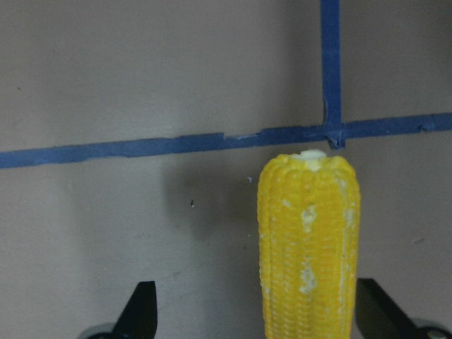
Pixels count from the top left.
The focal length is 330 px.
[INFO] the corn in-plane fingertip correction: Right: 2.0 cm, up: 3.3 cm
